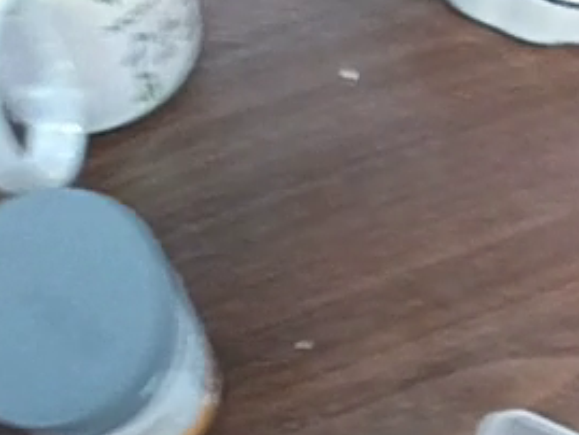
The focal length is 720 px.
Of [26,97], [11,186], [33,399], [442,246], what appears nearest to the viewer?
[33,399]

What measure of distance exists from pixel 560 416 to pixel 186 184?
16.3 centimetres

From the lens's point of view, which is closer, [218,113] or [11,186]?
[11,186]

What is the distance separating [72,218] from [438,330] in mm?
148

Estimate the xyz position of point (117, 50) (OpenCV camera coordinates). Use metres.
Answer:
(-0.058, -0.056, 0.236)

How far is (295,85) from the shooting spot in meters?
0.292

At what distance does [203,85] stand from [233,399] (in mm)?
126

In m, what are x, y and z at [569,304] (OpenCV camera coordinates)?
(0.105, 0.031, 0.257)

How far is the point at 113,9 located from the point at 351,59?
0.112 m

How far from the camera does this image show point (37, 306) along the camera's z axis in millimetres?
144

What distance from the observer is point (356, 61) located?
29.7 cm

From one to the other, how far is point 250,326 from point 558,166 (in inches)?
5.43

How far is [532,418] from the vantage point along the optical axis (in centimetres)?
23.5

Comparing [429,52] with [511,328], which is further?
[429,52]

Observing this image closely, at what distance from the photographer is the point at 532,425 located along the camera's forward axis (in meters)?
0.233

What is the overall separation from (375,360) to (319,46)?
0.437 feet

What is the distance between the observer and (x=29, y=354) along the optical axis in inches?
5.53

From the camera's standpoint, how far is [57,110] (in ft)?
0.810

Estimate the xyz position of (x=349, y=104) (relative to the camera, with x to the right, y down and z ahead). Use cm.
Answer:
(2.3, -4.5, 28.8)

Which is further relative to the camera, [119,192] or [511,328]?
[119,192]

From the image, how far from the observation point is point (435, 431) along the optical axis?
0.238 m

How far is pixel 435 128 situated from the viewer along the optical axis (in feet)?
0.934

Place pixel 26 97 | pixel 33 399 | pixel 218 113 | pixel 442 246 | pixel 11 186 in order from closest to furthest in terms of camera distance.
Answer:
pixel 33 399 → pixel 11 186 → pixel 26 97 → pixel 442 246 → pixel 218 113
